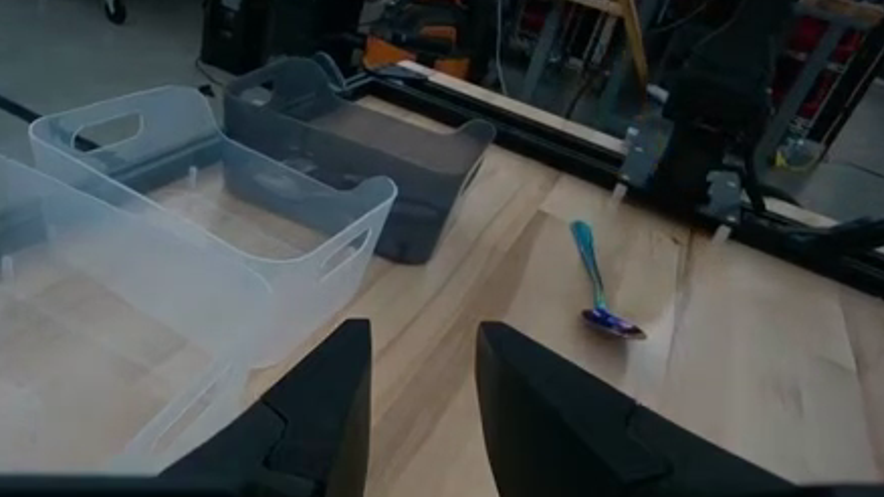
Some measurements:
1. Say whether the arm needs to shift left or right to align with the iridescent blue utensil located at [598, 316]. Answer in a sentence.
The side of the gripper that the iridescent blue utensil located at [598, 316] is on is the right.
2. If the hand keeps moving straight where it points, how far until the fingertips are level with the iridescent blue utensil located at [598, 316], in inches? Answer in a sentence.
The approach-axis offset between the TCP and the iridescent blue utensil located at [598, 316] is 12.8 in.
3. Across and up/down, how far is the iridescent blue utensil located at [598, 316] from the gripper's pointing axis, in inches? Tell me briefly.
You'd move 5.9 in to the right and 6.0 in down.
